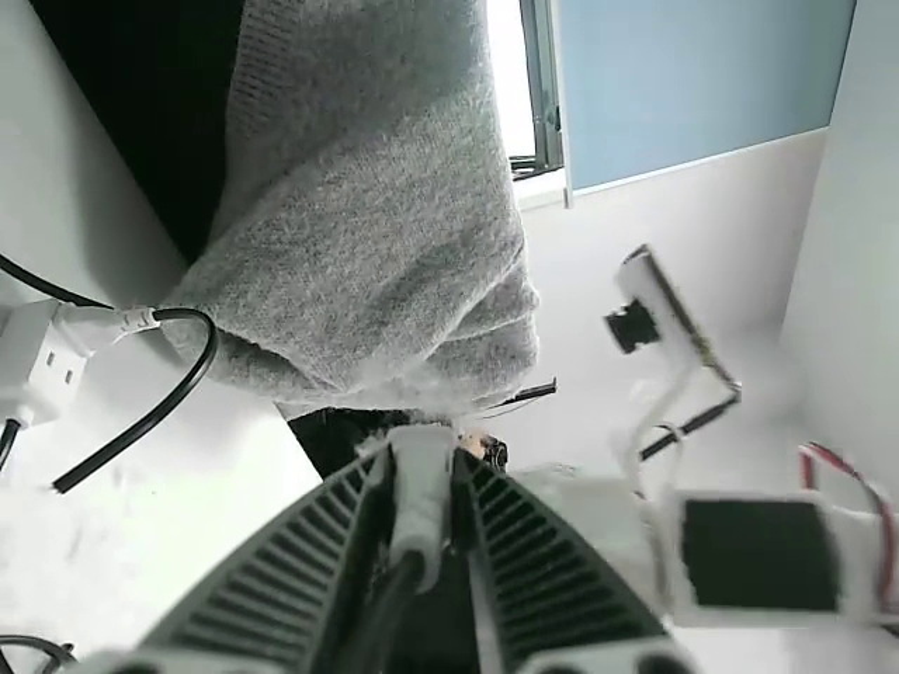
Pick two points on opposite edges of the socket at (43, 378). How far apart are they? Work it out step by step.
Real span ≈ 5.6 cm
Edges: (43, 302), (43, 423)
Span in pixels = 423 − 302 = 121 px
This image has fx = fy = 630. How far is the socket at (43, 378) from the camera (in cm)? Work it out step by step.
Depth = focal length × real span ÷ span in pixels = 630 × 5.6 ÷ 121 = 29.2 cm
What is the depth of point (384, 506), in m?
0.11
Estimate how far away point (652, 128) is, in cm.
229.2
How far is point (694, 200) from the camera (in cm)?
257.0
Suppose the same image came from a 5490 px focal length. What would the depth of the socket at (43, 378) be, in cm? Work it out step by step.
Depth = focal length × real span ÷ span in pixels = 5490 × 5.6 ÷ 121 = 254.1 cm
